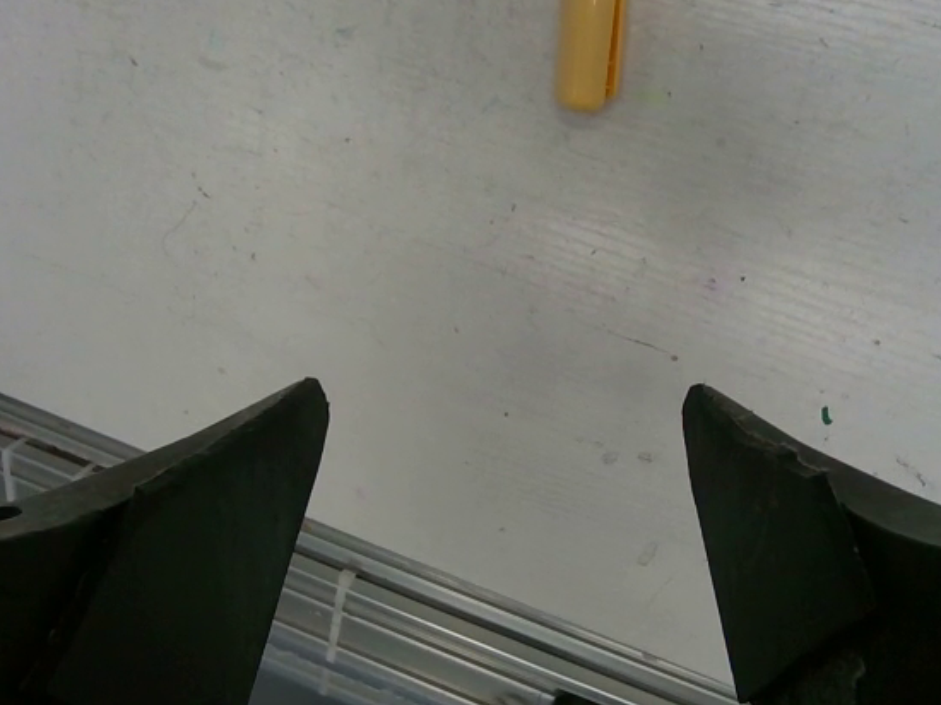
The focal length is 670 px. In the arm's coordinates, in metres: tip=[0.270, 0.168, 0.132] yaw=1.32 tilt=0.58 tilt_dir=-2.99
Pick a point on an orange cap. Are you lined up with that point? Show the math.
Orange cap: at (592, 2)
Where the gripper would land: (592, 262)
Error right in the image ≈ 0.000 m
Error up in the image ≈ 0.089 m
Image right, in the arm's axes = (cos(yaw), sin(yaw)) = (cos(1.32), sin(1.32)) = (0.248, 0.969)
Image up, in the arm's axes = (-sin(yaw), cos(yaw)) = (-0.969, 0.248)
Move = error right · image right + error up · image up = 0.000 · (0.248, 0.969) + 0.089 · (-0.969, 0.248) = (-0.086, 0.022) m
Target = tip + move = (0.270, 0.168) + (-0.086, 0.022) = (0.184, 0.190) m
Length of the move = √((-0.086)² + 0.022²) = 0.089 m
Lined up (within 0.02 m)? 0.089 ≥ 0.02, so no
